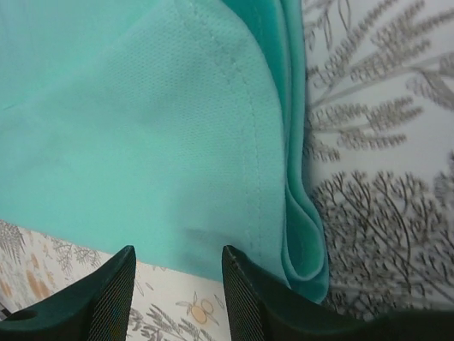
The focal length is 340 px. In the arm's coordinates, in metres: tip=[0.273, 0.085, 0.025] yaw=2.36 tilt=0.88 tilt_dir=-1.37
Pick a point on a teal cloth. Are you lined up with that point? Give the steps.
Teal cloth: at (104, 124)
Spot straight below the gripper: (203, 239)
Offset right in the image ≈ -0.073 m
Offset up in the image ≈ 0.044 m
Image right, in the arm's axes = (cos(yaw), sin(yaw)) = (cos(2.36), sin(2.36)) = (-0.710, 0.704)
Image up, in the arm's axes = (-sin(yaw), cos(yaw)) = (-0.704, -0.710)
Move = offset right × image right + offset up × image up = -0.073 × (-0.710, 0.704) + 0.044 × (-0.704, -0.710) = (0.021, -0.083) m
Goal = tip + move = (0.273, 0.085) + (0.021, -0.083) = (0.294, 0.002) m
Length of the move = √(0.021² + (-0.083)²) = 0.086 m
Lined up (within 0.02 m)? 0.086 ≥ 0.02, so no
